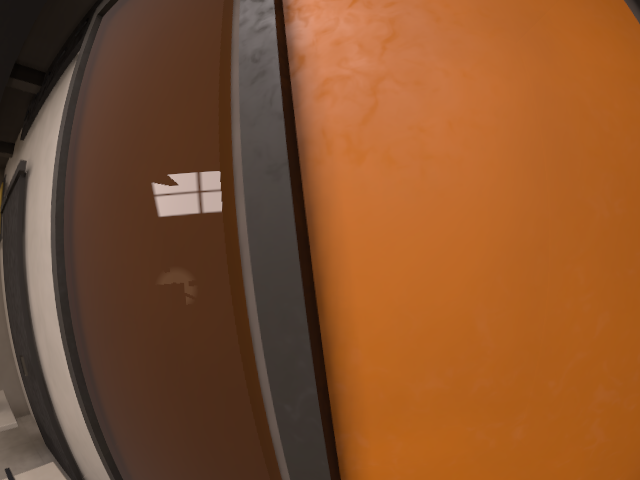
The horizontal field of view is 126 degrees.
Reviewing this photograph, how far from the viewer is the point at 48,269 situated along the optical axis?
92.2cm

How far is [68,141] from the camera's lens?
0.640 meters

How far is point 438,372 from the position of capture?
10.39 inches

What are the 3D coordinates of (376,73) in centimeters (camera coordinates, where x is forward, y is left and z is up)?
(29.2, -6.5, 19.0)

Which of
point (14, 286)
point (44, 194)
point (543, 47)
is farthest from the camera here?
point (14, 286)

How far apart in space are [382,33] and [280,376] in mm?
421

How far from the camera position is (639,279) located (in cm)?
17.5

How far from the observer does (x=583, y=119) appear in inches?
7.96

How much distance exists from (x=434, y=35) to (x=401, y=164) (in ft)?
0.560

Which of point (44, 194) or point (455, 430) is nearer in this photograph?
point (455, 430)

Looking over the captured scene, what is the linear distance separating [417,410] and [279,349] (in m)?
0.168

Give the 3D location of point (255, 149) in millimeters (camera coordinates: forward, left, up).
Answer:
(315, 73, 103)

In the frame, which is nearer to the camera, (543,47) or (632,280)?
(632,280)

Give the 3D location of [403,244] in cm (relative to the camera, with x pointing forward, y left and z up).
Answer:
(28.2, -8.3, -0.4)

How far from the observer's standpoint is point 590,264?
0.204 meters

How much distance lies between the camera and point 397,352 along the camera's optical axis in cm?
28.1

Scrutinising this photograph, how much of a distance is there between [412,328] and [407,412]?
0.331ft

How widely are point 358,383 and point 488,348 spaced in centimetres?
14.5

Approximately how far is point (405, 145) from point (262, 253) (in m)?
0.189

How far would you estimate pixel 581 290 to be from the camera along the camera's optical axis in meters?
0.207

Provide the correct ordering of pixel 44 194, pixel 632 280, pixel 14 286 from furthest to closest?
pixel 14 286, pixel 44 194, pixel 632 280

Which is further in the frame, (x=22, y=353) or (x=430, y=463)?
(x=22, y=353)

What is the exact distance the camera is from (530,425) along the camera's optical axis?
21.7 cm
